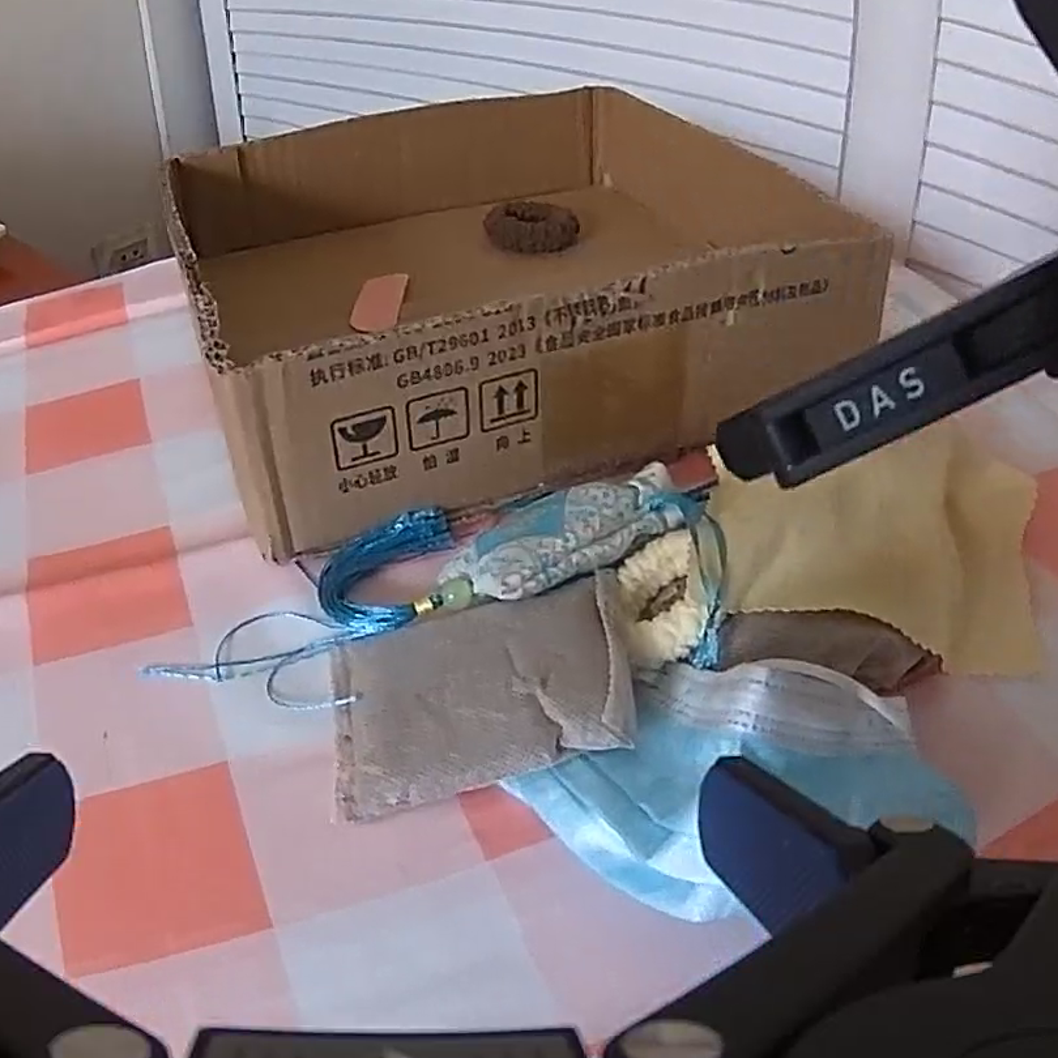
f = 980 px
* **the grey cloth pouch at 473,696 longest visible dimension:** 0.082 metres
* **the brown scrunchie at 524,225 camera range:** 0.457 metres
